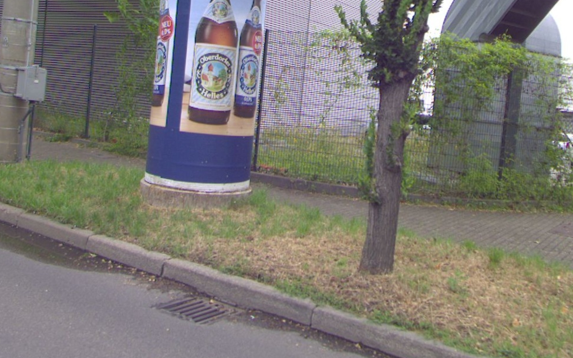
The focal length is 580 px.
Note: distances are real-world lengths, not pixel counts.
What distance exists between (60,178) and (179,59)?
265cm

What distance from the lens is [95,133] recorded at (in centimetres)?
1439

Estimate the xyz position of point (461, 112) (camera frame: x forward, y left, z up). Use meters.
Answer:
(9.80, -3.03, 1.10)

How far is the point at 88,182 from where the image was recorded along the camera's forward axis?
8.18 metres

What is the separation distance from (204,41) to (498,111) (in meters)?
6.98

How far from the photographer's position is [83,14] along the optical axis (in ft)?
59.5

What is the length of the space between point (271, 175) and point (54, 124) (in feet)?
22.0

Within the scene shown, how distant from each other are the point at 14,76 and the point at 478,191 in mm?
7895

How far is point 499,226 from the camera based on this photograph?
8724 mm

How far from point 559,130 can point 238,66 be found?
6.59 metres

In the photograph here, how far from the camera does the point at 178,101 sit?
23.3 ft

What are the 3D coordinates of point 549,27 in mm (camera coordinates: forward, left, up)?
(12055, -5744, 3160)

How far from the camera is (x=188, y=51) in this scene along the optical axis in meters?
7.02

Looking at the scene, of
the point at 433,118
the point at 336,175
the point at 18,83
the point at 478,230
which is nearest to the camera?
the point at 478,230

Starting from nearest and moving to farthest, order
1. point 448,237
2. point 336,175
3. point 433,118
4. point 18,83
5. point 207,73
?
1. point 207,73
2. point 448,237
3. point 18,83
4. point 433,118
5. point 336,175

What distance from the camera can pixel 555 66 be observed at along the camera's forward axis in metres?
10.4

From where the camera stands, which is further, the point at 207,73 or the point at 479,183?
the point at 479,183

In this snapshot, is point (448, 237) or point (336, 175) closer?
point (448, 237)

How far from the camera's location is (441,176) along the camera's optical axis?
10.0 meters

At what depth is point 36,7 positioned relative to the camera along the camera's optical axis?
9265mm

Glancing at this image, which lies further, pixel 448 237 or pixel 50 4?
pixel 50 4

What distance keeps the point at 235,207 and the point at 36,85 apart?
4001 mm

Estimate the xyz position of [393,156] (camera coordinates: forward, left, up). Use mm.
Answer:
(4725, -885, 177)
